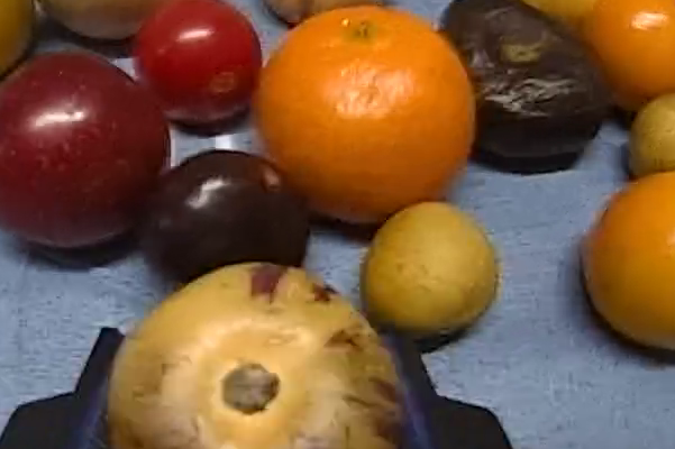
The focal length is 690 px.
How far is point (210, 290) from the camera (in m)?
0.104
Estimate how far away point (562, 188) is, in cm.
15.4
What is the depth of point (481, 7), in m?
0.161
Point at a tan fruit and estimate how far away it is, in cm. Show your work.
Position in the image: (254, 396)
Edge pixels: (108, 403), (400, 403)
Size in pixels = 400 − 108 = 292 px
True size ≈ 4.3 cm
Depth = focal length × true size / size in pixels = 690 × 4.3 / 292 = 10.2 cm
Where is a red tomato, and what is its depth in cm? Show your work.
Position in the image: (198, 56)
Edge pixels: (160, 7), (241, 110)
Size in pixels = √((241 − 160)² + (110 − 7)²) = 131 px
True size ≈ 3.0 cm
Depth = focal length × true size / size in pixels = 690 × 3.0 / 131 = 15.8 cm
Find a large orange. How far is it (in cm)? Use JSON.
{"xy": [366, 108], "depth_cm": 12.4}
